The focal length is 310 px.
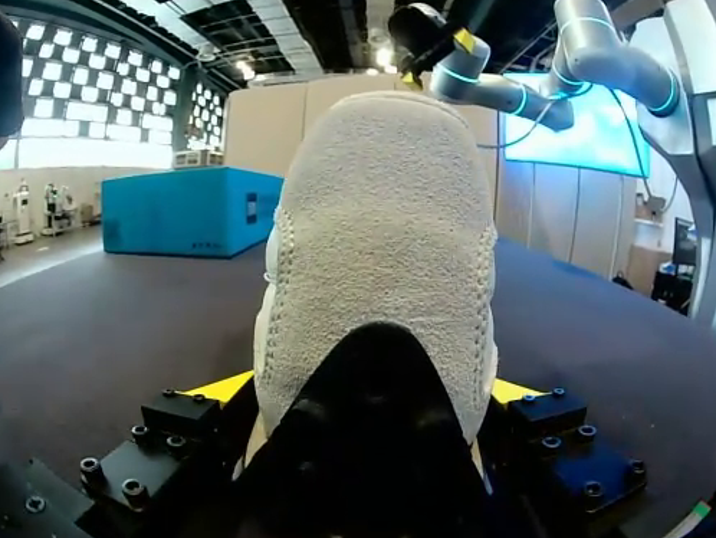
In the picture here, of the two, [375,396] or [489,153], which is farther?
[489,153]

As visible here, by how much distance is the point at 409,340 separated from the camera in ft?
0.244

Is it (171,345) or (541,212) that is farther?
(541,212)

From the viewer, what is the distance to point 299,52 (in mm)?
4594

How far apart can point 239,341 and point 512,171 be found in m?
2.348

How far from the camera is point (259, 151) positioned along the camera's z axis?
2.509 m

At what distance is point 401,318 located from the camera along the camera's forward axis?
7.7cm

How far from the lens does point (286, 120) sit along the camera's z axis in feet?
7.841

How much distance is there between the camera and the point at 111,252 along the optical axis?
0.440 metres

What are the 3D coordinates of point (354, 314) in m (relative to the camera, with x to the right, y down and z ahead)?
(-0.001, 0.012, 0.078)

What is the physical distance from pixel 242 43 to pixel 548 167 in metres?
5.656

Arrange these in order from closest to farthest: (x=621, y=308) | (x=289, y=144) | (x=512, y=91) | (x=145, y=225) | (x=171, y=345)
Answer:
(x=171, y=345) < (x=621, y=308) < (x=145, y=225) < (x=512, y=91) < (x=289, y=144)

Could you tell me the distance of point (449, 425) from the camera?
6.2 centimetres

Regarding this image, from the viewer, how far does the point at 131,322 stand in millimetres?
201

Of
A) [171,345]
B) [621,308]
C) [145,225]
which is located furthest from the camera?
[145,225]

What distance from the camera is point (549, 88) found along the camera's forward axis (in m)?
0.608

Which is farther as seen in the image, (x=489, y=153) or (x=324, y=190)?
(x=489, y=153)

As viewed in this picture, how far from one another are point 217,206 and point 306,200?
400 millimetres

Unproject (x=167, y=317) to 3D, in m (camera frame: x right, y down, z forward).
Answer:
(-0.164, 0.042, 0.223)

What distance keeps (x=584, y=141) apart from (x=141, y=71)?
22.419ft

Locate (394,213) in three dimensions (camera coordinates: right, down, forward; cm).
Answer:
(1.0, -1.5, 8.0)

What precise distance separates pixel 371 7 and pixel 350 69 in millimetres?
1991

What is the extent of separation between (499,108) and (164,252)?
795 millimetres
